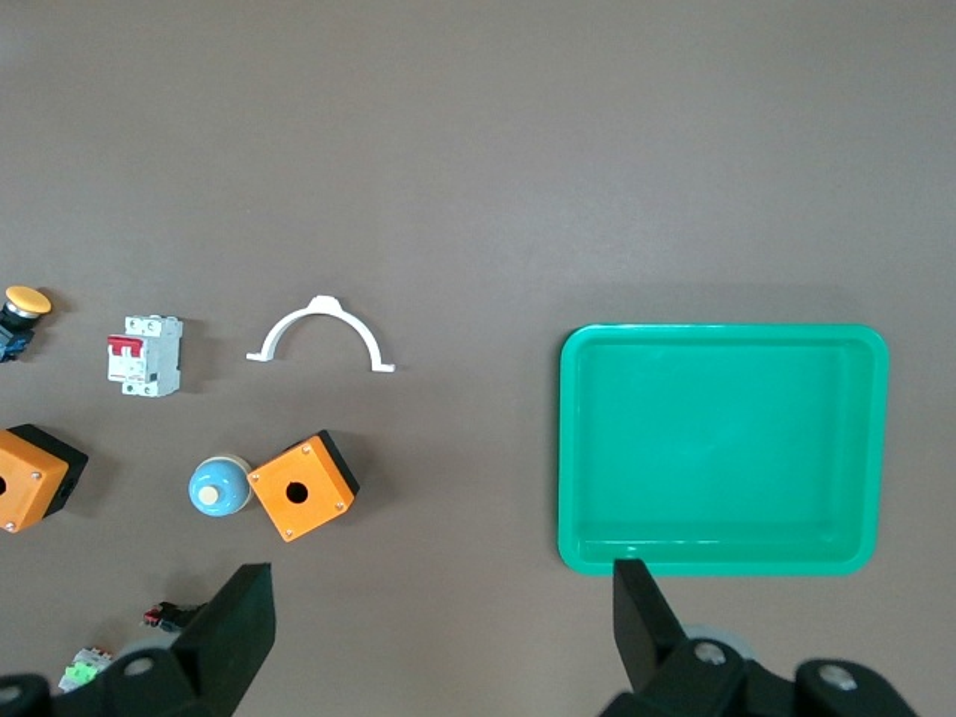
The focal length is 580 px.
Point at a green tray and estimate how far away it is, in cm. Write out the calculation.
Pixel: (722, 447)
Edges: (560, 449), (882, 449)
Span in pixels = 882 - 560 = 322 px
Real span ≈ 32.7 cm
Distance from the camera = focal length × real span / span in pixels = 580 × 32.7 / 322 = 58.9 cm
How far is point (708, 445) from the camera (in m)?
0.616
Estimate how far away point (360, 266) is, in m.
0.599
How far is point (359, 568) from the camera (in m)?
0.634
